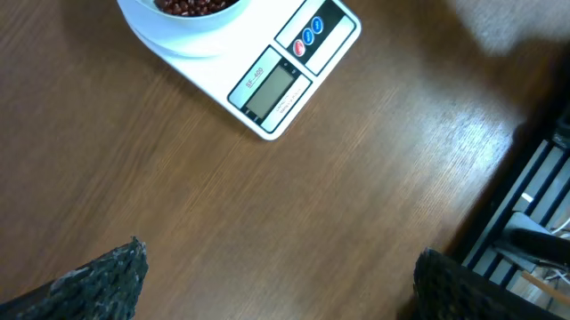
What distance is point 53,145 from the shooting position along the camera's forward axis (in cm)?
28.6

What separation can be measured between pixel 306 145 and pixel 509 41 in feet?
0.830

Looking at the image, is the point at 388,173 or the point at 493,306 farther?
the point at 388,173

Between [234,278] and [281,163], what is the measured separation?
0.421 feet

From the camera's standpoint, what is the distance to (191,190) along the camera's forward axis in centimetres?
29.4

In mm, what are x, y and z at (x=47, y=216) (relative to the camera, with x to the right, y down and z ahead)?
(-237, 56, 285)

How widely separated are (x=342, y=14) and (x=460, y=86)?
15.0 centimetres

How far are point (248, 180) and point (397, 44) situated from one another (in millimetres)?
214

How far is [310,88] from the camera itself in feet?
0.939

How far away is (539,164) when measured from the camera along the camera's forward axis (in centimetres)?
30.1

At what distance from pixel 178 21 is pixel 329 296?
297mm

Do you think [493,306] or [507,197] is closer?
[493,306]

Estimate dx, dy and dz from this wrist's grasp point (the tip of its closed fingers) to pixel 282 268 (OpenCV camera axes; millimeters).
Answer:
(-2, 79, 204)

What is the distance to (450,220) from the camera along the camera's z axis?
0.311m

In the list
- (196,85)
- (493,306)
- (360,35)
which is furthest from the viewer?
(360,35)

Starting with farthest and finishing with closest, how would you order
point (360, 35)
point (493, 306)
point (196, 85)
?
point (360, 35) → point (196, 85) → point (493, 306)

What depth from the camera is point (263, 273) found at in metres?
0.298

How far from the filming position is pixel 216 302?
0.968 ft

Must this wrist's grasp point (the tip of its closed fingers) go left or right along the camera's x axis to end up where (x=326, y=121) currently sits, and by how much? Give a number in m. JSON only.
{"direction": "right", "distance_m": 0.044}

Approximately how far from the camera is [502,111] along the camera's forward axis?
31.4cm

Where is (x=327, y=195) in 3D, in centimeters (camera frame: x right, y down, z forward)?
(4.4, 3.6, 30.2)

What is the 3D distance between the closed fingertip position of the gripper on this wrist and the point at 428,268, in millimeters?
47

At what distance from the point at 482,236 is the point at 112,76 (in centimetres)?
41.0

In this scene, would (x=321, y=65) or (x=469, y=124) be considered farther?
(x=469, y=124)

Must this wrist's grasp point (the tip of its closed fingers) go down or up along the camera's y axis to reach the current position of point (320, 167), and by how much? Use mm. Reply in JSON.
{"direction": "up", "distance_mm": 26}

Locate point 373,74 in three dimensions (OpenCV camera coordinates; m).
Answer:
(0.093, -0.092, 0.305)

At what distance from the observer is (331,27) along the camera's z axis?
28.5 centimetres
